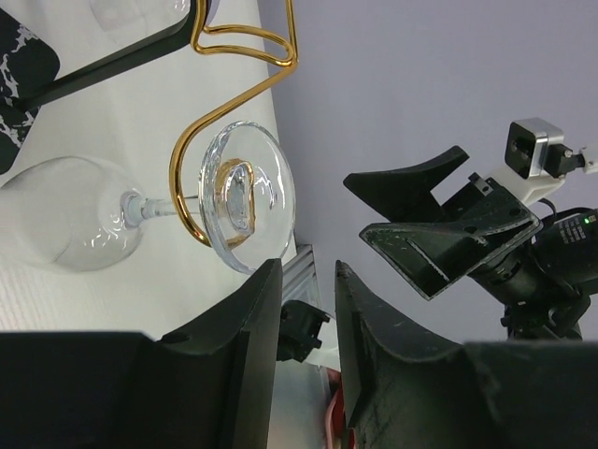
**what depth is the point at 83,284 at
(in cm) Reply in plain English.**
The range from the camera to the point at 83,284 is 39.1 centimeters.

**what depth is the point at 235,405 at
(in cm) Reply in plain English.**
The range from the camera to the point at 235,405 is 6.2 centimeters.

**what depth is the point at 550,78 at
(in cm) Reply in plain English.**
The range from the camera to the point at 550,78 is 59.5 centimeters.

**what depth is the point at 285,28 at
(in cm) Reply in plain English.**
The range from the camera to the point at 285,28 is 76.2 centimeters.

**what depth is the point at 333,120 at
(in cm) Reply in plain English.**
The range from the camera to the point at 333,120 is 78.3 centimeters.

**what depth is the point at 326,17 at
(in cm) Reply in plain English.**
The range from the camera to the point at 326,17 is 73.3 centimeters.

